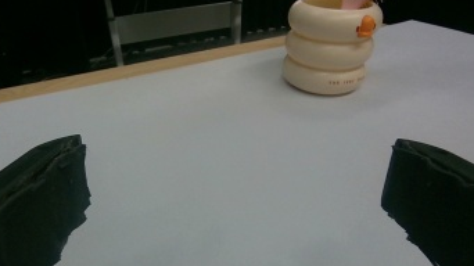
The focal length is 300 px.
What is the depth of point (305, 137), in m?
0.30
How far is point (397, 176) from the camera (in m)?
0.09
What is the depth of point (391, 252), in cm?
19.3
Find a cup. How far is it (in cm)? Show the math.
Pixel: (330, 46)
Edges: (285, 39), (372, 49)
Apparent size = √((372 - 285)² + (49 - 39)²) = 88 px
Actual size ≈ 9.7 cm
Depth = focal length × actual size / apparent size = 300 × 9.7 / 88 = 33.1 cm
